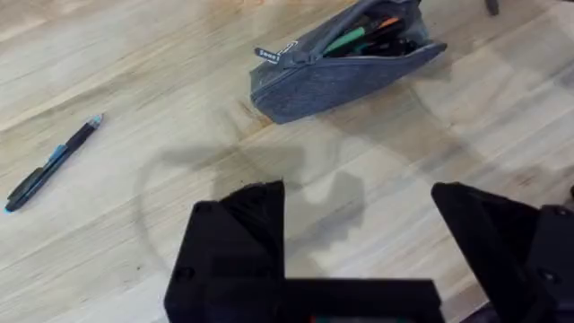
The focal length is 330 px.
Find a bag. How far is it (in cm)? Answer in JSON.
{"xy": [306, 82], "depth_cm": 35.3}
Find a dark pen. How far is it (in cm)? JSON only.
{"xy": [30, 185], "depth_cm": 36.5}
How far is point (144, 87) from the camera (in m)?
0.394
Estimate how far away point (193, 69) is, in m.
0.403
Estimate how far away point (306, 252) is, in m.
0.416
